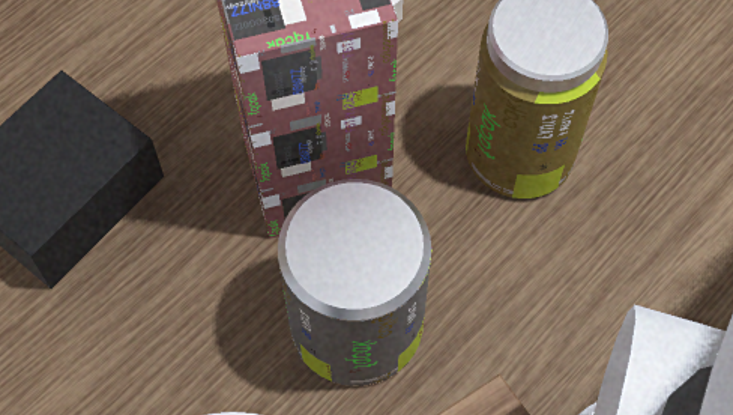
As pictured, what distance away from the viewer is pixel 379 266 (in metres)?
0.57

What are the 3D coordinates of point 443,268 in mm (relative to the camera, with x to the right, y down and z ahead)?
(44, 35, 686)

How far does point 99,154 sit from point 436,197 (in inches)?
7.69

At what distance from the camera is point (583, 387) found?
65.5cm

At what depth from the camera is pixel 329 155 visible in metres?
0.62

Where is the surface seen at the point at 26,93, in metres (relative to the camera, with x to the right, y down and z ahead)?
(-0.211, -0.070, 0.737)

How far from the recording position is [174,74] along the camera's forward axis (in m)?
0.74

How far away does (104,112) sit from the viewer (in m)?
0.68

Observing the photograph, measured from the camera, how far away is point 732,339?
0.27 meters

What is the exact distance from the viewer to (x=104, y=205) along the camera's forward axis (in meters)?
0.67

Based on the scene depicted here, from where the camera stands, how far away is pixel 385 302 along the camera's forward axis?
0.56m
